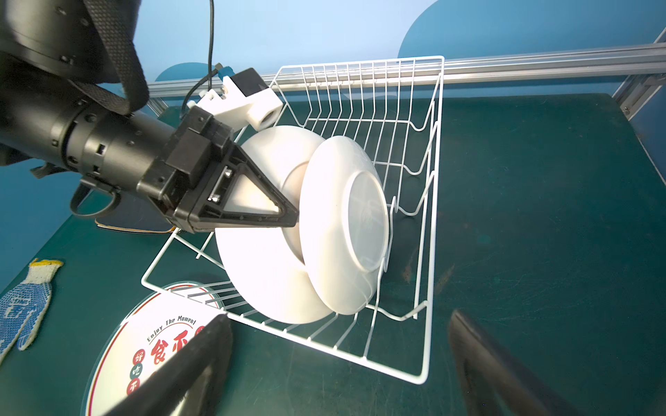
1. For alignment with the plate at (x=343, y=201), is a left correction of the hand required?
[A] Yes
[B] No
B
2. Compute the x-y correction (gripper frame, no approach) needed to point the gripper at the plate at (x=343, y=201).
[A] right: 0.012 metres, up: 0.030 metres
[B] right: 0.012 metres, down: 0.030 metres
B
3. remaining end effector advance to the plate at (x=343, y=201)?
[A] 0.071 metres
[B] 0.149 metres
B
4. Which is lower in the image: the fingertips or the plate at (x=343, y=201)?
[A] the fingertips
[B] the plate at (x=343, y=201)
A
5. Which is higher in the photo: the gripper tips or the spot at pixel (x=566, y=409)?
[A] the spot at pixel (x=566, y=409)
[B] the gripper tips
B
